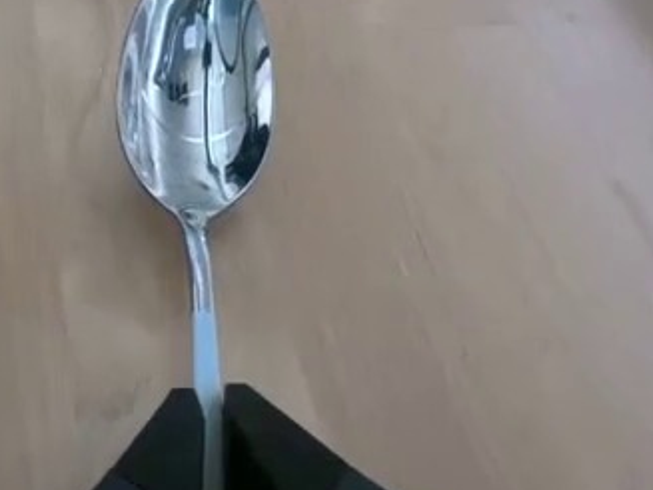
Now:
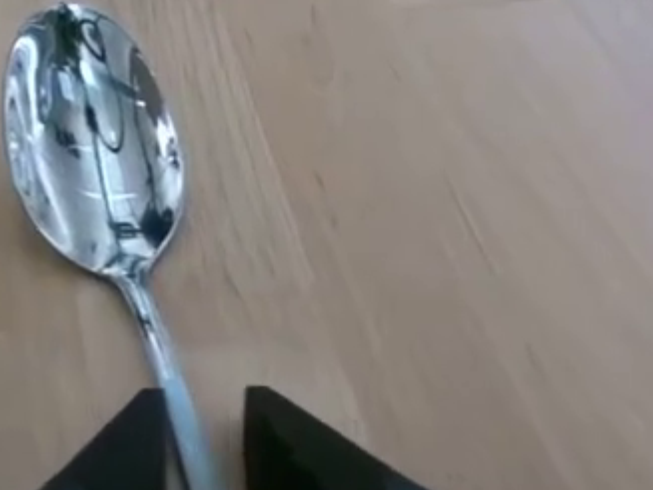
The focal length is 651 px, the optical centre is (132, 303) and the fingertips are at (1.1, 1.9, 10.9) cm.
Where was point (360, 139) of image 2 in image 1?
[325, 144]
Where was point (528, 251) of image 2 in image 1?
[467, 258]
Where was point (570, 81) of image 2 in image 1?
[518, 103]
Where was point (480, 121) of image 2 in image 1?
[434, 134]
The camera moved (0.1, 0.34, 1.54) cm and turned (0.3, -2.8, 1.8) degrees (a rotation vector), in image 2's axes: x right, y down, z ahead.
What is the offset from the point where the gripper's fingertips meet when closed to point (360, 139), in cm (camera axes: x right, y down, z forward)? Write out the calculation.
In image 1: (325, 144)
Lens distortion: small
Without the rotation = (325, 144) rotated by (-0.3, 2.8, -1.8) degrees = (355, 139)
Disparity in x = 355 − 360 = -5 px, too small to triangulate
Depth by eye ≈ 13.4 cm
Right of the camera = (x − centre x) × depth ÷ focal length = (360 − 132) × 13.4 ÷ 651 = 4.7 cm
Down from the camera = (y − centre y) × depth ÷ focal length = (139 − 303) × 13.4 ÷ 651 = -3.4 cm
From the fingertips = (right, down, depth) − fingertips = (4.7, -3.4, 13.4) − (1.1, 1.9, 10.9) = (3.6, -5.3, 2.5) cm
If I closed now, would that point be between the fingertips? no
